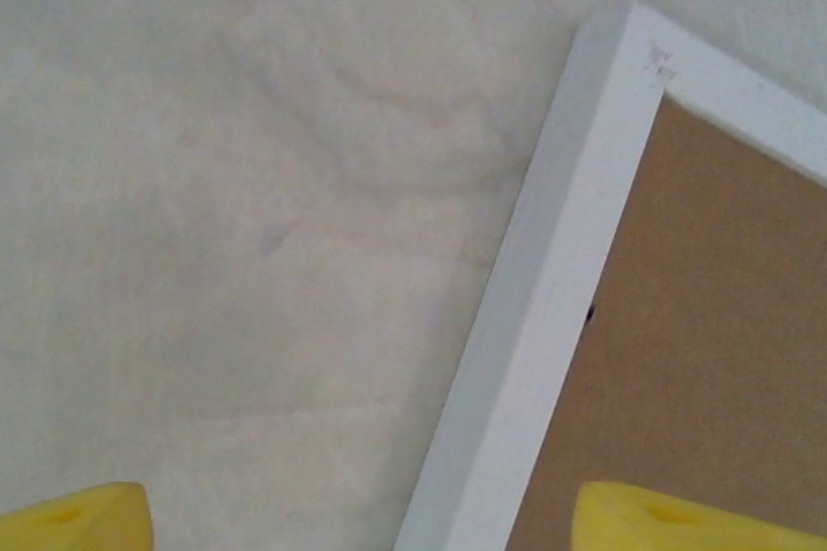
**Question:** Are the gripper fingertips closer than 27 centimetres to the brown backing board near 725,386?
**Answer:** yes

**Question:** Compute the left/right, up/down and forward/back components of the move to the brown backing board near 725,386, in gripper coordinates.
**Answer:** right: 11.6 centimetres, down: 4.6 centimetres and forward: 9.5 centimetres

